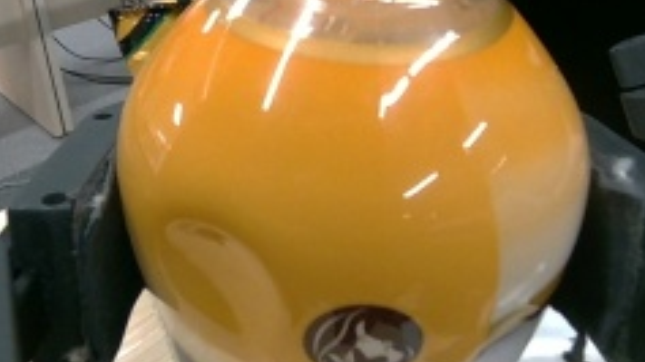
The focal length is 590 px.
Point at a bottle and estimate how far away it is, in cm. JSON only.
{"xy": [352, 145], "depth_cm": 6.0}
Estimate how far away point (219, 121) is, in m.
0.06
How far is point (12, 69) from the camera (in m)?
1.76
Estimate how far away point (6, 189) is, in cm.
152.5
